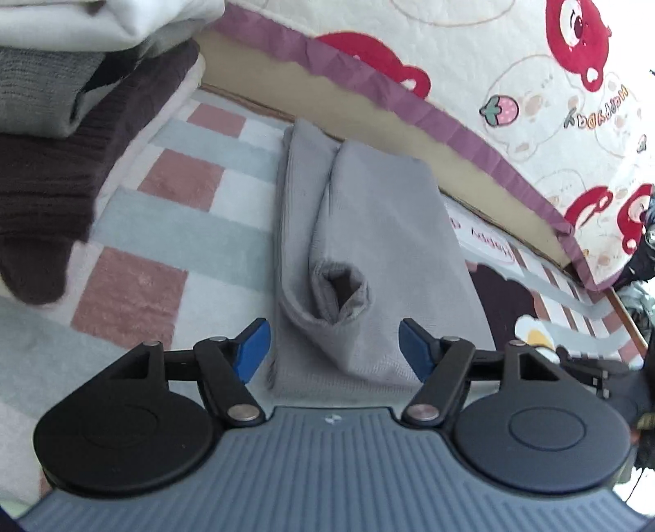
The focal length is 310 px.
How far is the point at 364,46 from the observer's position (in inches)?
13.74

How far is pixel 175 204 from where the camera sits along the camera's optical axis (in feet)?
0.80

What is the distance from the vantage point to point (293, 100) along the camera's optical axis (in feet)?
1.34

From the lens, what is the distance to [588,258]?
2.362ft

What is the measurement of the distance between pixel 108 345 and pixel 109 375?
0.378ft

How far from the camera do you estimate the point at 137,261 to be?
0.637 ft

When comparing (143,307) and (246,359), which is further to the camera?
(143,307)

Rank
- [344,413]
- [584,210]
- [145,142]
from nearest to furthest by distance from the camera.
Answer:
[344,413], [145,142], [584,210]

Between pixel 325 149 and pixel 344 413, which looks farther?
pixel 325 149

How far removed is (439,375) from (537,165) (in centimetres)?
61.7

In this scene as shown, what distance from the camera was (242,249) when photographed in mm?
255

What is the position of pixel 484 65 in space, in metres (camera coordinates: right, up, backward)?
(0.238, 0.297, -0.357)

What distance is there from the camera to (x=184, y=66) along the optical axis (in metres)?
0.26

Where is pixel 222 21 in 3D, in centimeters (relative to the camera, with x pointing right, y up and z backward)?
(-14.5, 32.0, -29.9)

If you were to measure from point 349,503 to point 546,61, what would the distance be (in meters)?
0.61

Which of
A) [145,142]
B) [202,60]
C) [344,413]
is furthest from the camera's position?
[202,60]

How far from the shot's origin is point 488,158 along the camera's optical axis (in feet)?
1.61

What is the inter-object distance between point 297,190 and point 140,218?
0.15 m

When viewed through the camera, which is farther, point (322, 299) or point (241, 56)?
point (241, 56)

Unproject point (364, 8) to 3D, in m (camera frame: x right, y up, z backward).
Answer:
(0.044, 0.330, -0.301)

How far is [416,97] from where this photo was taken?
41.1 cm

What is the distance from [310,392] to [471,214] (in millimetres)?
537

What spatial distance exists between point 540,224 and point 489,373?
2.403ft
